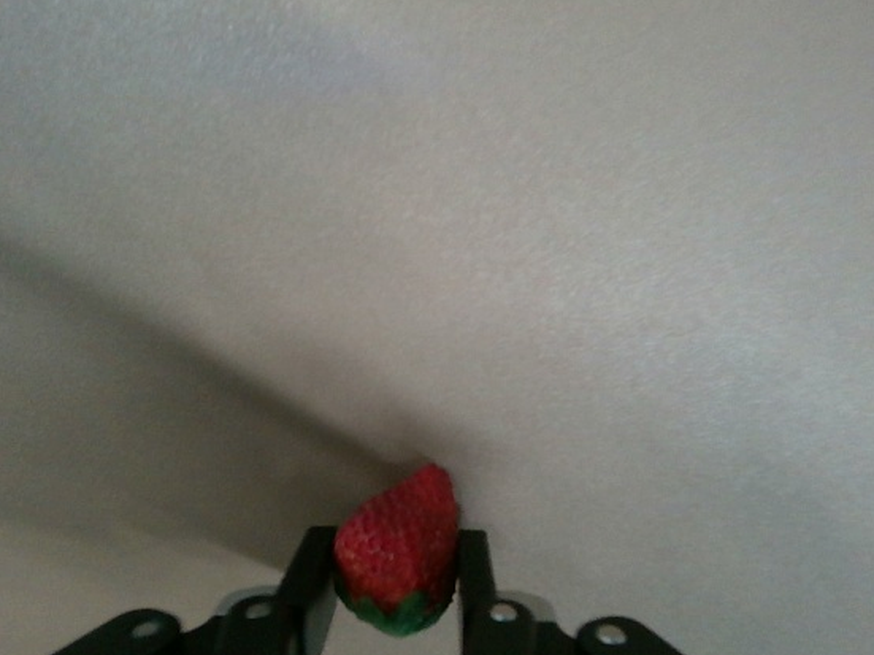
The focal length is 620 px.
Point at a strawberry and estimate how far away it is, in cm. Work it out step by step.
Location: (397, 547)
Opposite edges: (396, 486), (396, 635)
Size in the image = 635 - 486 = 149 px
True size ≈ 3.2 cm
Depth = focal length × true size / size in the image = 620 × 3.2 / 149 = 13.3 cm
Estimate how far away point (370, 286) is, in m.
0.14
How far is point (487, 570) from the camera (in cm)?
13.9
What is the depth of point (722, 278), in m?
0.15
